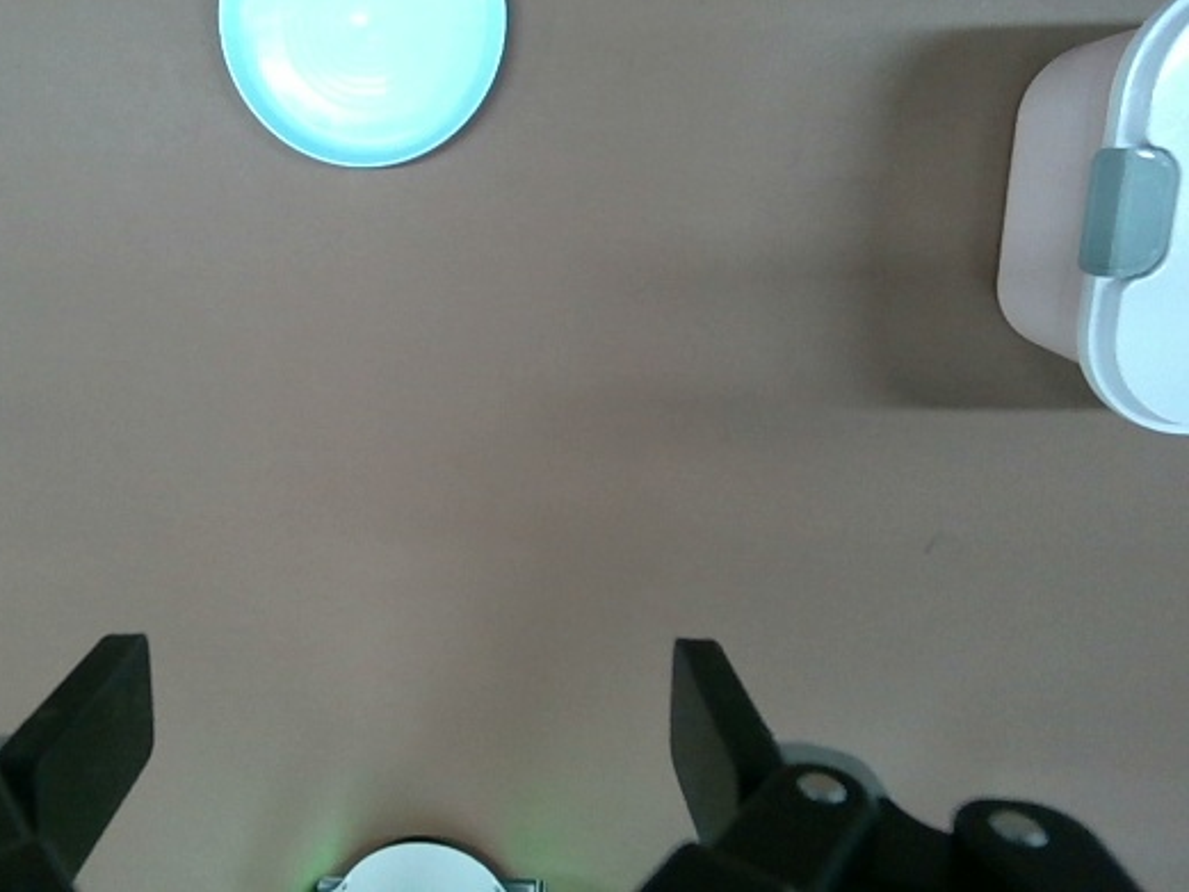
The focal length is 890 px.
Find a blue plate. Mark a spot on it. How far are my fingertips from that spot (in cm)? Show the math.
Where the fingertips would meet: pixel (410, 688), depth ≈ 16.4 cm
Blue plate: pixel (364, 19), depth ≈ 57.3 cm
Forward = object depth - fingertip depth = 57.3 - 16.4 = 40.9 cm
Right of the fingertips ≈ -5.6 cm
Down from the fingertips ≈ -28.0 cm
Straight-line distance = √(forward² + right² + down²) = √(40.9² + (-5.6)² + (-28.0)²) = 49.9 cm
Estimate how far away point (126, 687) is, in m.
0.141
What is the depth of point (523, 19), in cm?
57.6
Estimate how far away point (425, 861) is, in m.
0.704
